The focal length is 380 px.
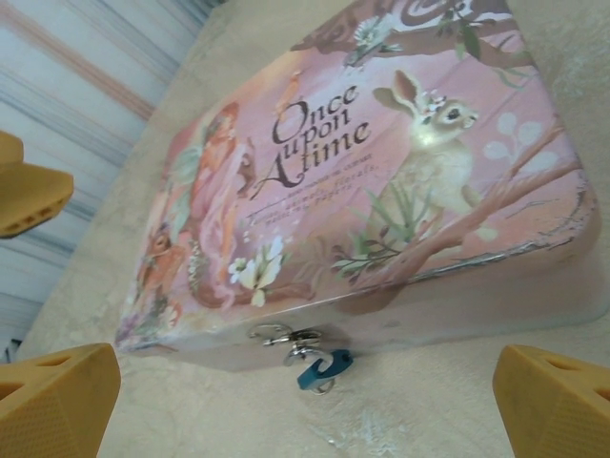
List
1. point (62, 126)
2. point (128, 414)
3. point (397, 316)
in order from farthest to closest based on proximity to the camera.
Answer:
point (62, 126)
point (128, 414)
point (397, 316)

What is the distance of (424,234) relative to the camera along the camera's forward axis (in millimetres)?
122

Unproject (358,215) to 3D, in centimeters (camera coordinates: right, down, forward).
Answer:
(2.2, -0.4, 14.4)

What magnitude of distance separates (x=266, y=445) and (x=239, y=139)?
7.42 inches

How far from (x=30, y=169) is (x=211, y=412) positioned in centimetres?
21.7

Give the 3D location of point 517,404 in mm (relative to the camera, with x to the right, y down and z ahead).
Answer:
(49, 41, 86)

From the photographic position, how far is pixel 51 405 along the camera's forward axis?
73mm

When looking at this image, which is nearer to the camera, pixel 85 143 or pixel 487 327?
pixel 487 327

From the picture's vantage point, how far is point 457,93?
138 millimetres

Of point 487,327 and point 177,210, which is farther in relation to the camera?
point 177,210

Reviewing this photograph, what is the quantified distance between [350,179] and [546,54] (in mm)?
161

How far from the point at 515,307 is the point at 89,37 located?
0.77m

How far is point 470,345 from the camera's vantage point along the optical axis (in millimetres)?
178

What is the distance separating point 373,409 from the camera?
0.20 meters

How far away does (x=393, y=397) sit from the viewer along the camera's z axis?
0.19 m

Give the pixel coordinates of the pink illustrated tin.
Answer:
[362,182]

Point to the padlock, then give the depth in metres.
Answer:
(323, 368), 0.188 metres

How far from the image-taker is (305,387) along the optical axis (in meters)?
0.20

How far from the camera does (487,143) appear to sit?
12.1 centimetres
